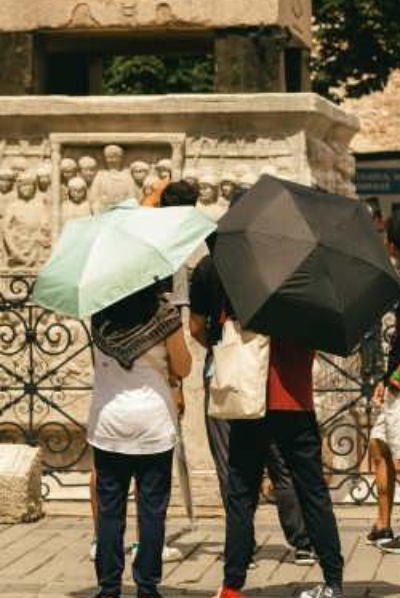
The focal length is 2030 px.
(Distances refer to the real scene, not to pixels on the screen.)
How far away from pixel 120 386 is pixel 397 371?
1.86 meters

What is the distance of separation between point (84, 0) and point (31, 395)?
8.69 ft

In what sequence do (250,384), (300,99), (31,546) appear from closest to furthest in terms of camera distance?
1. (250,384)
2. (31,546)
3. (300,99)

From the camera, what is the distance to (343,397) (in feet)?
43.7

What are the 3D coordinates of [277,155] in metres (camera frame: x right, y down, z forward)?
(0.50, -0.91, 12.94)

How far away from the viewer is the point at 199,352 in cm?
1241

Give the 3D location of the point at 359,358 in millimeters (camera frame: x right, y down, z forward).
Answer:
(996, 375, 12703)

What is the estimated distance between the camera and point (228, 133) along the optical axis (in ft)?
42.7

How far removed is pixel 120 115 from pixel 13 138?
807 millimetres

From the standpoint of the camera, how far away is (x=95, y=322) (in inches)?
343

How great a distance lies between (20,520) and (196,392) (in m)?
1.57

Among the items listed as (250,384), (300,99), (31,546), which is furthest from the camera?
(300,99)

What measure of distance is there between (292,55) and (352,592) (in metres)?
5.72

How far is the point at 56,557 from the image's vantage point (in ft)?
33.5

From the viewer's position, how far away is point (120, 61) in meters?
31.4

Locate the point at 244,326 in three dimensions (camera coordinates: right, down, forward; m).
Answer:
(0.18, 0.11, 8.25)

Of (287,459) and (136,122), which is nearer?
(287,459)

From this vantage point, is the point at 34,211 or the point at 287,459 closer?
the point at 287,459

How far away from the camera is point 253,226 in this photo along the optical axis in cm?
843

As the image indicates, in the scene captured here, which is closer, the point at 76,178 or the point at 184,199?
the point at 184,199

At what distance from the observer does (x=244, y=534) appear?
28.1 feet

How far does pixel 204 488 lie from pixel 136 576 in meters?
3.26

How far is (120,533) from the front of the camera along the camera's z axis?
8.59 meters
